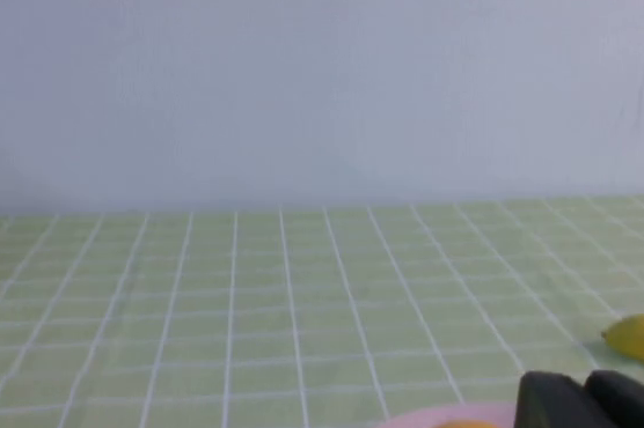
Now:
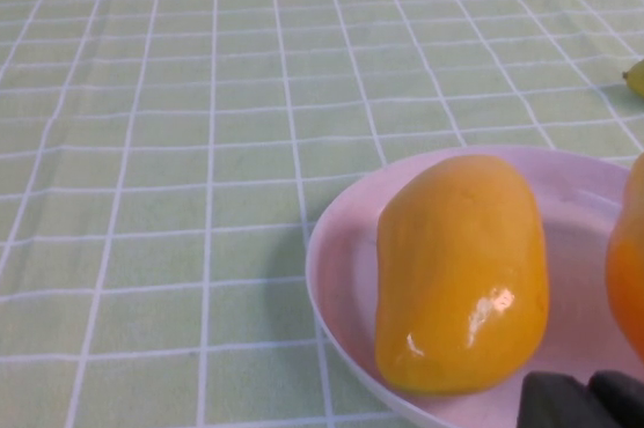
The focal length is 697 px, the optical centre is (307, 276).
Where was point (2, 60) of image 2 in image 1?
[40, 316]
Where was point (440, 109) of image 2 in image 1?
[437, 361]
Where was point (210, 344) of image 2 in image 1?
out of view
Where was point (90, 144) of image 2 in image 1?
[115, 395]
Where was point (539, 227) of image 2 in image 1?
out of view
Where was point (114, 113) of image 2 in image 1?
[138, 366]
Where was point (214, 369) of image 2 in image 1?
out of view
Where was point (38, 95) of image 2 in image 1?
[71, 349]
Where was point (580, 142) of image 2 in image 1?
hidden
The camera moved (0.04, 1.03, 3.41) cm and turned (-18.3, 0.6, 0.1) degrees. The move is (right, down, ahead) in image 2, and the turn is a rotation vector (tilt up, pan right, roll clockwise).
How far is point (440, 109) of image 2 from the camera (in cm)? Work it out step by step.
Same point in image 1: (437, 361)
Lens distortion: small
Corrected for the turn = (437, 361) rotated by (18.3, -0.6, -0.1) degrees = (431, 136)
Shift in y = 136 - 109 = 27 px
Pixels from centre = 136 - 276 = -140 px
Depth = (focal length * move down - pixels from centre * move ahead) / shift = (697 * 1.03 - (-140) * 3.41) / 27 = (717.91 - (-477.4)) / 27 = 1195.31 / 27 = 44.3 cm
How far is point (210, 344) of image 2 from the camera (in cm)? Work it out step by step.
Same point in image 1: out of view, so can't triangulate
Estimated depth ≈ 29.0 cm
